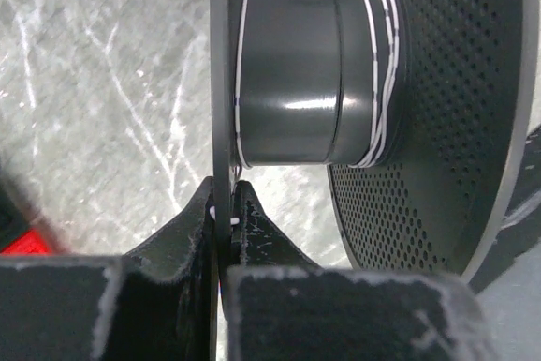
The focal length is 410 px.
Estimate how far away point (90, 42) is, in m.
0.363
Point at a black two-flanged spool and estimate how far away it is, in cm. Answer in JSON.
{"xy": [421, 191], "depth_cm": 13.7}
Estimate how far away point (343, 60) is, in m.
0.144
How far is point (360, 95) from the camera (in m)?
0.145
